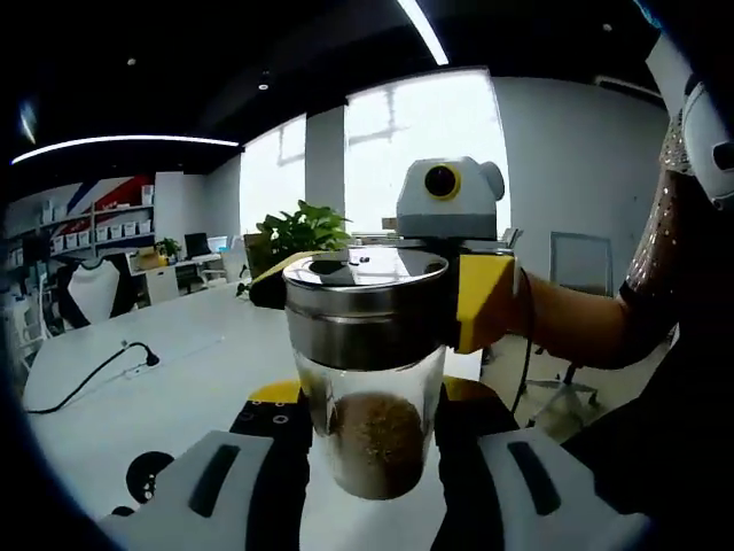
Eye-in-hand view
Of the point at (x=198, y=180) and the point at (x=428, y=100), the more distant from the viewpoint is the point at (x=198, y=180).
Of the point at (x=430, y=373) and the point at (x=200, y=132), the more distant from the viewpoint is the point at (x=200, y=132).
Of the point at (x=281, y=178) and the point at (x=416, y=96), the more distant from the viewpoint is the point at (x=281, y=178).
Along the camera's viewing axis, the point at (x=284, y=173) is 3.08 metres out.
